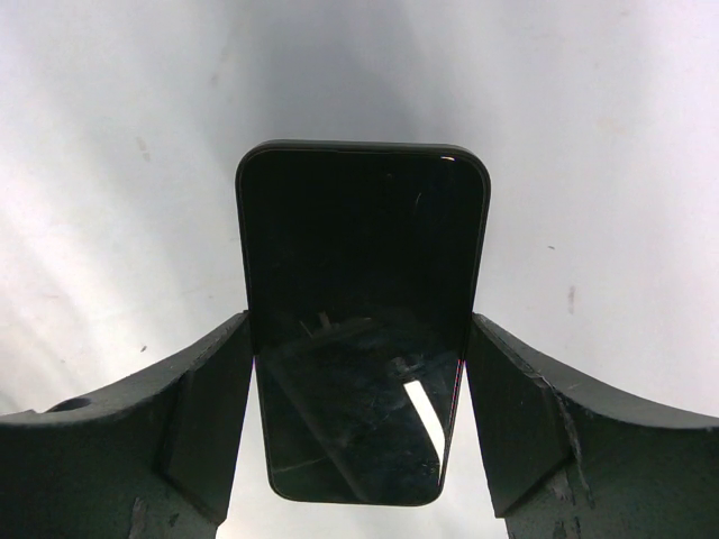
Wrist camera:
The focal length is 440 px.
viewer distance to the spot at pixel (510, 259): 17.0 cm
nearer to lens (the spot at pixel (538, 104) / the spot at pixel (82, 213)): the spot at pixel (538, 104)
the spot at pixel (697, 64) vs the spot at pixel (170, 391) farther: the spot at pixel (697, 64)
